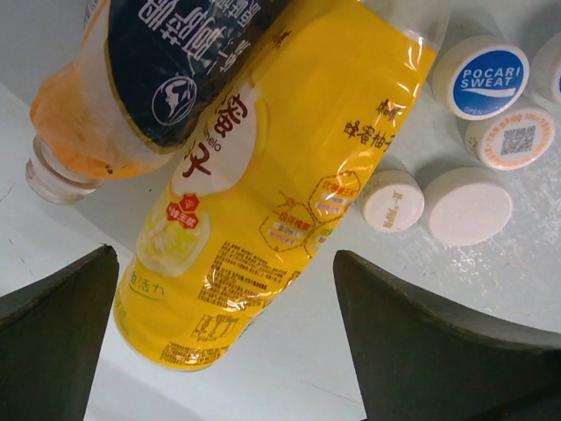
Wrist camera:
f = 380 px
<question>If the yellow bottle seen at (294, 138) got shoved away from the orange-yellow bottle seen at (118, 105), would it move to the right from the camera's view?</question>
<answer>yes</answer>
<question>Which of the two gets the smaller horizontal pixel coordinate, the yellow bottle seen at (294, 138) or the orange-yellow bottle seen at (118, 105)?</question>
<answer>the orange-yellow bottle</answer>
